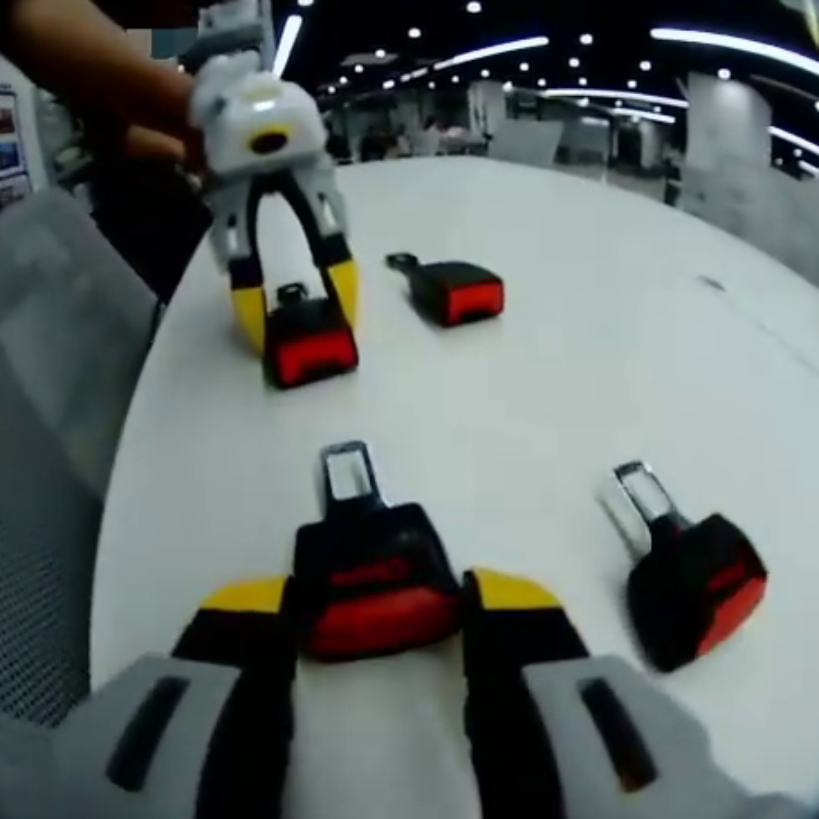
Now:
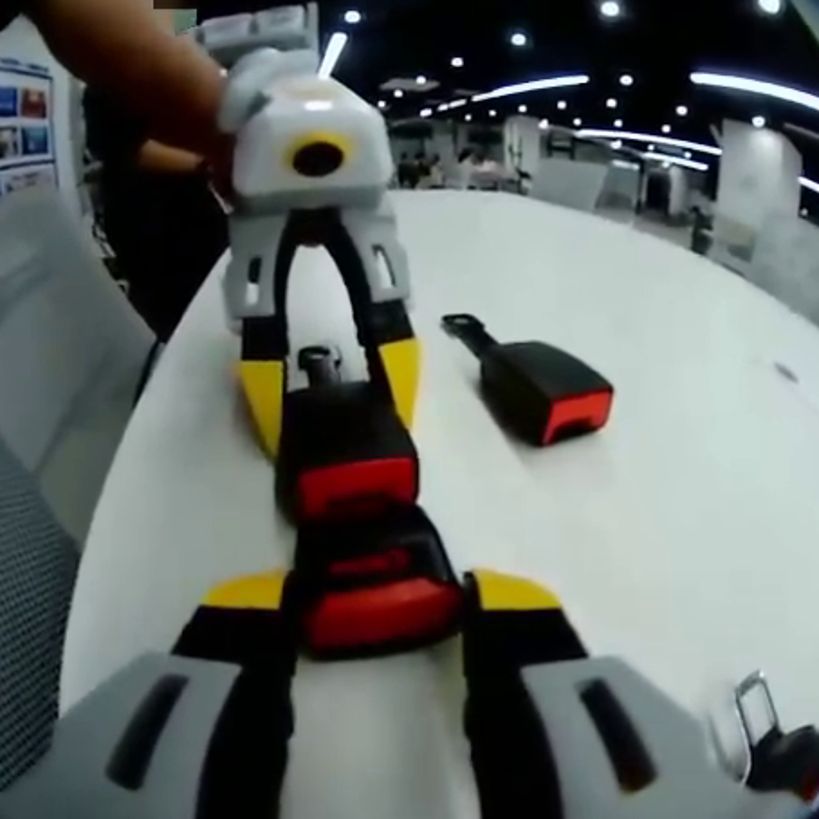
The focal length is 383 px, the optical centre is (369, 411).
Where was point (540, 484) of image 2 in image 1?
[448, 348]
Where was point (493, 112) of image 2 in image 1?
[456, 79]
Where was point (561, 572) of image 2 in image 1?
[460, 395]
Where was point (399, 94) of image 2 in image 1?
[360, 69]
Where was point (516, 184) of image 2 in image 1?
[484, 148]
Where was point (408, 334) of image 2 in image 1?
[347, 256]
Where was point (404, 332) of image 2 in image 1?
[345, 255]
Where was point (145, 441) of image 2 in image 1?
[163, 362]
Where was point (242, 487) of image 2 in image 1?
[238, 373]
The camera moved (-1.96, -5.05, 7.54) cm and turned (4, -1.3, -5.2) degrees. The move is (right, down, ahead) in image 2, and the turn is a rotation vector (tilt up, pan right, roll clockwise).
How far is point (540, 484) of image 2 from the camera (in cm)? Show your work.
Match in image 1: (448, 348)
Lens distortion: too large to triangulate
Estimated depth ~ 15.8 cm
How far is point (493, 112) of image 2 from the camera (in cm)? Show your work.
Match in image 1: (456, 79)
Lens distortion: too large to triangulate
Estimated depth ~ 415.1 cm
